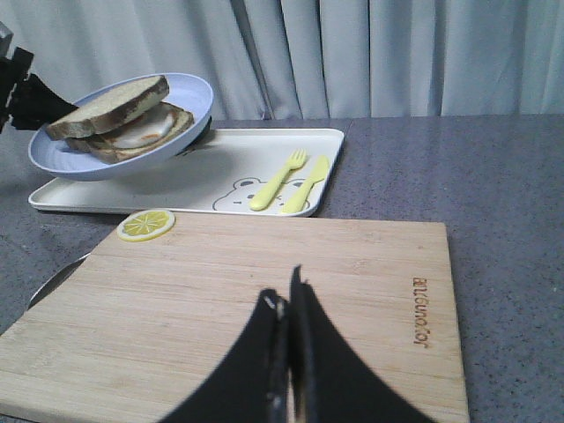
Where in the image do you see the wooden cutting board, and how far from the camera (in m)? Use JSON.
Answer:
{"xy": [221, 300], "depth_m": 0.333}

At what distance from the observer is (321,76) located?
0.698m

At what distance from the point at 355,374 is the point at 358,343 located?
21.8cm

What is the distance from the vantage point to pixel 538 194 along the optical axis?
0.446 m

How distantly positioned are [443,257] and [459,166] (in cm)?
21.5

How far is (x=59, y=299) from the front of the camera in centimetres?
36.1

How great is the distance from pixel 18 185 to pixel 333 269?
54.5cm

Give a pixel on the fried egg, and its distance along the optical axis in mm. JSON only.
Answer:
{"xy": [145, 131], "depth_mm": 491}

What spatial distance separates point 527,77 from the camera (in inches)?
24.68

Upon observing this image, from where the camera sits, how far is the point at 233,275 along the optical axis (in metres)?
0.358

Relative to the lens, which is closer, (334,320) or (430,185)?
(334,320)

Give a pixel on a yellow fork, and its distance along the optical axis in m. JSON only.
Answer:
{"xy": [279, 179], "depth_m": 0.522}

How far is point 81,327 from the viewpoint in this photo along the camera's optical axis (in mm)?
328

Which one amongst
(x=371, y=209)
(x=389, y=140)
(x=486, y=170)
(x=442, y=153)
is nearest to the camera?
(x=371, y=209)

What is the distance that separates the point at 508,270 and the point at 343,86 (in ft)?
1.403

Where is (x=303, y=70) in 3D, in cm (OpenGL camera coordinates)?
(2.9, 21.2, -69.6)

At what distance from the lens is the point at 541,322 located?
0.300m

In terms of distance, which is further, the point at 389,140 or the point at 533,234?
the point at 389,140

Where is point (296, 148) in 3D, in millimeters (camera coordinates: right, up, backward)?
(16, 79, -630)

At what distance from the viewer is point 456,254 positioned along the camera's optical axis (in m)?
0.376
